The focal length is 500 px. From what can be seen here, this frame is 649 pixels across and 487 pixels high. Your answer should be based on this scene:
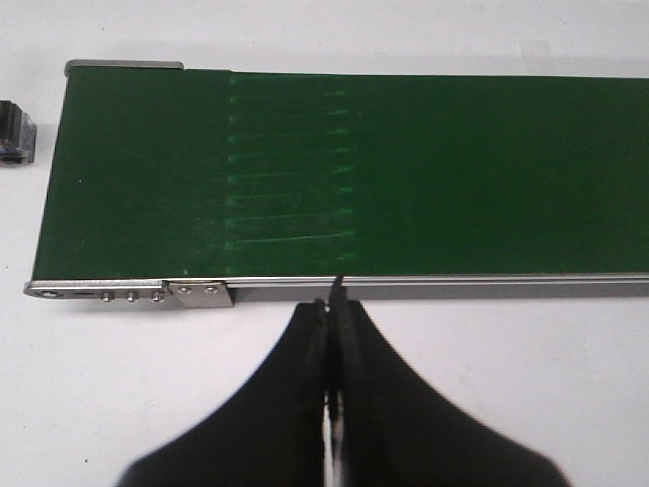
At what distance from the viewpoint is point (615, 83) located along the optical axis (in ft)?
1.209

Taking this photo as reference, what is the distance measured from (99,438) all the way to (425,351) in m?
0.226

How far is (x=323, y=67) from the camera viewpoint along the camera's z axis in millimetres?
438

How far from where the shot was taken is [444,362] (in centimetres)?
35.8

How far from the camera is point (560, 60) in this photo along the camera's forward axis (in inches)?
18.14

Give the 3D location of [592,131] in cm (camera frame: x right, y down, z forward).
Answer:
(18.8, -6.3, 35.2)

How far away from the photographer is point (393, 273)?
0.305 m

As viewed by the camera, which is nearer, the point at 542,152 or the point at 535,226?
the point at 535,226

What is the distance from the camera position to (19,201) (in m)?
0.376

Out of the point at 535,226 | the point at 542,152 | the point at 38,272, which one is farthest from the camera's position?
the point at 542,152

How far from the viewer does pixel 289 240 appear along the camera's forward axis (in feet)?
1.010

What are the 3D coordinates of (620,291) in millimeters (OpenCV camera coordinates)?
(227, 54, 386)

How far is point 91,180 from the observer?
314 mm

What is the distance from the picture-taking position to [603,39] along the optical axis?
474 millimetres

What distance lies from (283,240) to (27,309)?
0.192m

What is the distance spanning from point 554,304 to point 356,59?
0.262 meters

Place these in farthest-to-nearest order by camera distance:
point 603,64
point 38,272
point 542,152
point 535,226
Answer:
point 603,64, point 542,152, point 535,226, point 38,272

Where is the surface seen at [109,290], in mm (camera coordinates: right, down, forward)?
(-126, 41, 292)

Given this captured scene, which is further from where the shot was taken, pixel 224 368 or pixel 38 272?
pixel 224 368

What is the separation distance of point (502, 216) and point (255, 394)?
27.9 cm

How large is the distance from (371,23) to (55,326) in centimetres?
36.0

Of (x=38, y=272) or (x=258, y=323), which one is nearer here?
(x=38, y=272)

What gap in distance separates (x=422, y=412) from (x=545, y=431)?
333mm
